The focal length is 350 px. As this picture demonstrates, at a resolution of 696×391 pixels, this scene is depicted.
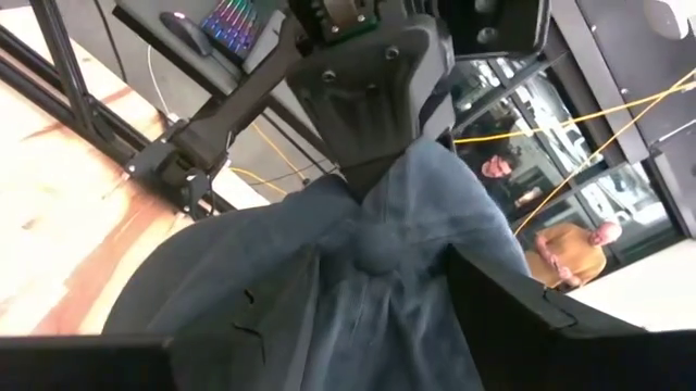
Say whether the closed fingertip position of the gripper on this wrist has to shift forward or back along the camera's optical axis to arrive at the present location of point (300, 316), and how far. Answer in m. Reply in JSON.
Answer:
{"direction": "back", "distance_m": 0.027}

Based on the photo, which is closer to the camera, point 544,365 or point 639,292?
point 544,365

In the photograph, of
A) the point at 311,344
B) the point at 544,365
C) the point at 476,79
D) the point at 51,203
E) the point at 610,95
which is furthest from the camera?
the point at 476,79

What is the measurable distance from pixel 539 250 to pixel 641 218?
163.3 cm

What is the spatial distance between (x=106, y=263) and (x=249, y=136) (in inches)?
87.66

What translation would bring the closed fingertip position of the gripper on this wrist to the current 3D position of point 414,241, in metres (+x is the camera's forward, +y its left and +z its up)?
(-0.003, -0.008, 0.005)

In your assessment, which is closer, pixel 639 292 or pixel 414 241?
pixel 414 241

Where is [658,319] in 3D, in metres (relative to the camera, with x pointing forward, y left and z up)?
(3.767, -3.278, -1.338)

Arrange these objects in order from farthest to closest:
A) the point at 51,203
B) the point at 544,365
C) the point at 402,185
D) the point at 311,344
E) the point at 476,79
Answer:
the point at 476,79, the point at 51,203, the point at 402,185, the point at 311,344, the point at 544,365

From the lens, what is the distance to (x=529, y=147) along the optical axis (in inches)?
141.98

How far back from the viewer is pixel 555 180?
12.058ft

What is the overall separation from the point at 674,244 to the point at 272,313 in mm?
5345

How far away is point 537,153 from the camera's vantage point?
3.622m

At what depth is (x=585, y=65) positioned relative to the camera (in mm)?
2914

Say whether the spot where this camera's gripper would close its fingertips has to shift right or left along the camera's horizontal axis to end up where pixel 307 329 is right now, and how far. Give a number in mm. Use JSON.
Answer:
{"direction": "left", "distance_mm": 22}

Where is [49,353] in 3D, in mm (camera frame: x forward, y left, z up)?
(35, 30, -16)

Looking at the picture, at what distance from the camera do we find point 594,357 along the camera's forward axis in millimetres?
50

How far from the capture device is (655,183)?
3474 mm

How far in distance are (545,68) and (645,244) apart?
2.429 metres

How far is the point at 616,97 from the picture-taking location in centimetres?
302.8

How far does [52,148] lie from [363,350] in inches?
24.26

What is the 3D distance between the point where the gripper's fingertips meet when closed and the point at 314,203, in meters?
0.029

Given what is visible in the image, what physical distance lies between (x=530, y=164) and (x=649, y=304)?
82.95 inches

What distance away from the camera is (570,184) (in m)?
3.733

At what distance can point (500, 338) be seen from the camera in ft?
0.245

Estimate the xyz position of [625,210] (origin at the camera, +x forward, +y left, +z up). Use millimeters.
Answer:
(3809, -2960, -155)

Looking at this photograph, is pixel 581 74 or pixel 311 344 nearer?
pixel 311 344
